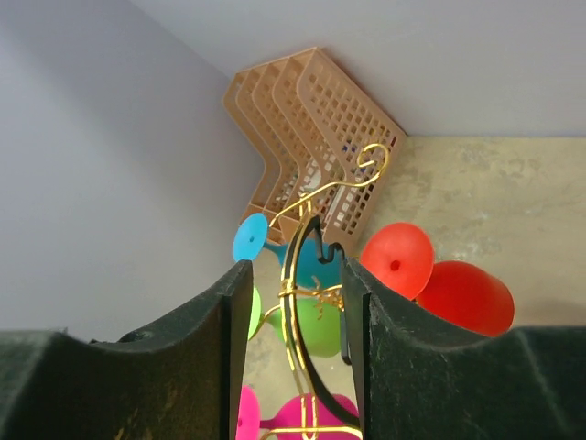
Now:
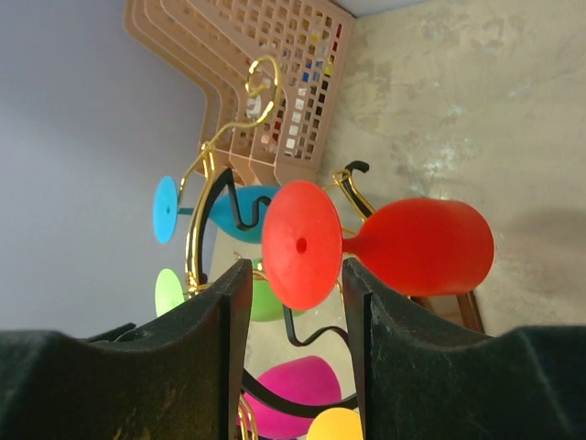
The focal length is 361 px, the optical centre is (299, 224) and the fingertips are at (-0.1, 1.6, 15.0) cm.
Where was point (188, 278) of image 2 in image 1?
[283, 285]
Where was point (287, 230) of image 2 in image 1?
[385, 254]
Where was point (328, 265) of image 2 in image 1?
[416, 283]
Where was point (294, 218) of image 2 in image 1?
[392, 246]
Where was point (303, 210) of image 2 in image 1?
[402, 241]
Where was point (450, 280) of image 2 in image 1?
[481, 327]
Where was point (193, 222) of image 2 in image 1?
[291, 246]
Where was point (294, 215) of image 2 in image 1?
[392, 244]
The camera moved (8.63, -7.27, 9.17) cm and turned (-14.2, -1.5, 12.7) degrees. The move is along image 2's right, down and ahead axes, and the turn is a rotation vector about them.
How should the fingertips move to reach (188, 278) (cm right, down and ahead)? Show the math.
Same point in image 1: (283, 285)
Lens distortion: small
With the camera's turn undone = (283, 285) rotated by (14.2, 1.5, -12.7) degrees = (296, 197)
Shift in x = 296 - 188 = 108 px
Pixels from centre = 296 - 299 = -3 px
Depth = (focal length · move right - pixels from centre · move ahead) / shift = (361 · 8.63 - (-3) · 9.17) / 108 = (3115.43 - (-27.51)) / 108 = 3142.94 / 108 = 29.1 cm
Right of the camera = (x - centre x) · depth / focal length = (188 - 299) · 29.1 / 361 = -8.9 cm
Down from the camera = (y - centre y) · depth / focal length = (278 - 224) · 29.1 / 361 = 4.4 cm
From the fingertips = (right, down, depth) - fingertips = (-8.9, 4.4, 29.1) - (-0.1, 1.6, 15.0) = (-8.8, 2.8, 14.1) cm
Between the fingers? no
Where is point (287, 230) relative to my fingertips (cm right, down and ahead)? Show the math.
Same point in image 1: (385, 254)
Lens distortion: small
With the camera's turn undone = (385, 254) rotated by (14.2, 1.5, -12.7) degrees = (391, 143)
Shift in x = 391 - 287 = 104 px
Pixels from centre = 391 - 299 = 92 px
Depth = (focal length · move right - pixels from centre · move ahead) / shift = (361 · 8.63 - 92 · 9.17) / 104 = (3115.43 - 843.64) / 104 = 2271.79 / 104 = 21.8 cm
Right of the camera = (x - centre x) · depth / focal length = (287 - 299) · 21.8 / 361 = -0.7 cm
Down from the camera = (y - centre y) · depth / focal length = (230 - 224) · 21.8 / 361 = 0.4 cm
From the fingertips = (right, down, depth) - fingertips = (-0.7, 0.4, 21.8) - (-0.1, 1.6, 15.0) = (-0.6, -1.2, 6.8) cm
Between the fingers? no
